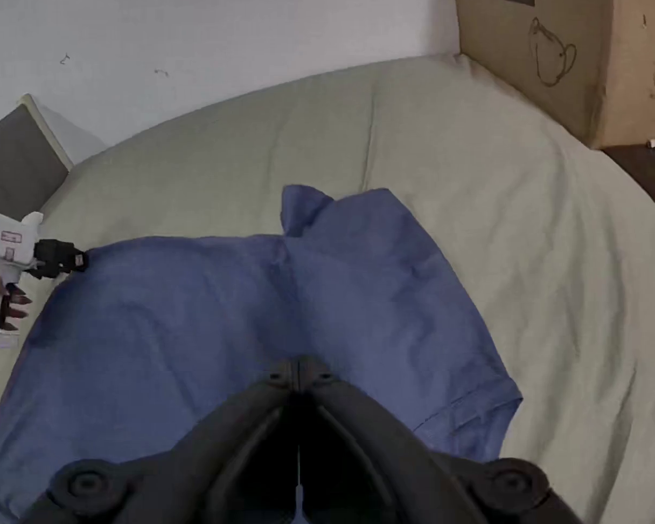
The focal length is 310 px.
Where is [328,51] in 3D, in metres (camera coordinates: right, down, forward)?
(0.017, -0.603, 0.745)

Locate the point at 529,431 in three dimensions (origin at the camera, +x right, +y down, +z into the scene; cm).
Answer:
(15.1, 12.7, 17.4)

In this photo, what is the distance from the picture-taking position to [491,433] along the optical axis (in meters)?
0.172

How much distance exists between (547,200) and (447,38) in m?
0.723

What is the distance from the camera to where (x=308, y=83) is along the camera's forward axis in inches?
28.97

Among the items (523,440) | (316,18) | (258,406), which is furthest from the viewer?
(316,18)

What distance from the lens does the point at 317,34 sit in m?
0.702

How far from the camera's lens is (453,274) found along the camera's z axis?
25.9cm

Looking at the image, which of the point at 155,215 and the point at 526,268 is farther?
the point at 155,215

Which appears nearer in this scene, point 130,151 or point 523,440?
point 523,440

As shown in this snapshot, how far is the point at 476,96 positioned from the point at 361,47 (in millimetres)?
424

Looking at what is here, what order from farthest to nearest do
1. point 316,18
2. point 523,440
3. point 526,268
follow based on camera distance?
point 316,18 > point 526,268 > point 523,440

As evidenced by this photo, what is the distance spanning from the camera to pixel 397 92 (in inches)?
22.48

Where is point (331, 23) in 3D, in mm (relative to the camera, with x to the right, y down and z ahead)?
(28, -659, 681)

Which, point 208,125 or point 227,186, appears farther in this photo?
point 208,125

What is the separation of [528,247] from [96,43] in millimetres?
1201

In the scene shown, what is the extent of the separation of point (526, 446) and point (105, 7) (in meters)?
1.258

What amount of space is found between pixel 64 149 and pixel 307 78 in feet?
3.346

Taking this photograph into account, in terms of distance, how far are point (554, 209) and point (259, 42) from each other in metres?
0.836

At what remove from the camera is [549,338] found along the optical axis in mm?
213

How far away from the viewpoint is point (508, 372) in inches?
8.17

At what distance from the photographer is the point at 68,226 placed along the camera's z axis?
538 mm

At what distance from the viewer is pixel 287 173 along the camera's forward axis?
0.446 meters
